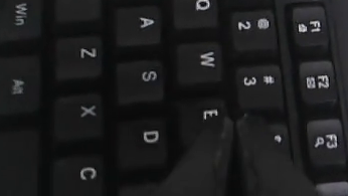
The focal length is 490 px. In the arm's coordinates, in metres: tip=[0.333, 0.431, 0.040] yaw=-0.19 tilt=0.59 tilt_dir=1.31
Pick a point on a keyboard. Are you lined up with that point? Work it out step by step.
Keyboard: at (149, 19)
Going straight down, the gripper lands at: (221, 171)
Gap right in the picture ≈ -0.026 m
Gap up in the picture ≈ 0.048 m
Picture right, in the arm's axes = (cos(yaw), sin(yaw)) = (cos(-0.19), sin(-0.19)) = (0.982, -0.189)
Picture up, in the arm's axes = (-sin(yaw), cos(yaw)) = (0.189, 0.982)
Move = gap right * picture right + gap up * picture up = -0.026 * (0.982, -0.189) + 0.048 * (0.189, 0.982) = (-0.016, 0.052) m
New position = tip + move = (0.333, 0.431) + (-0.016, 0.052) = (0.317, 0.483) m
Distance to move = sqrt((-0.016)^2 + 0.052^2) = 0.054 m
Lined up (within 0.02 m)? 0.054 >= 0.02, so no
